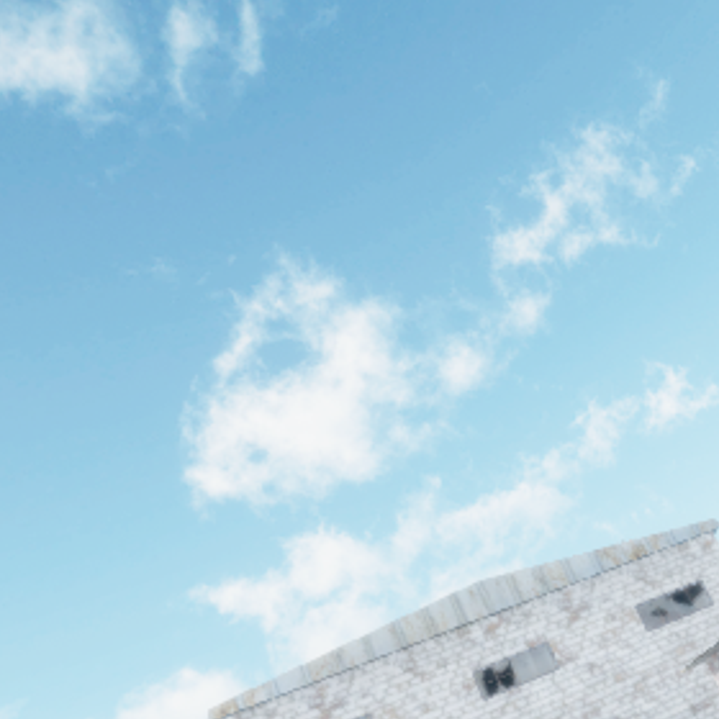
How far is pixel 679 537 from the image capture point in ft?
93.3

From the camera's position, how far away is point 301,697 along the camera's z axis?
26096 mm

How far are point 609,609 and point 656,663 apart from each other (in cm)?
247

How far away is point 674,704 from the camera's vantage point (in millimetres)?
25182

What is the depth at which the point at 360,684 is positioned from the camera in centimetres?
2623

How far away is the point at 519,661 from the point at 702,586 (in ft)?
35.1

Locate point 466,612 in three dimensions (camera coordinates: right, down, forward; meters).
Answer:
(3.71, 8.84, 27.17)

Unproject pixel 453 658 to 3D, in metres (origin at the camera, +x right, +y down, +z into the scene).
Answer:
(3.20, 10.24, 26.55)

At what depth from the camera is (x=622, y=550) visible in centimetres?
2823

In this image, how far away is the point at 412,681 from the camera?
26178mm

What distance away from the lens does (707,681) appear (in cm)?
2556

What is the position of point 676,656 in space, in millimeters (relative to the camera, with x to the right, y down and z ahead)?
(11109, 10519, 26145)

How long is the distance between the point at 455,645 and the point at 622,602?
6.26 meters

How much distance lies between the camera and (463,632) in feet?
88.7

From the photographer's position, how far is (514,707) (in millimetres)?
25482
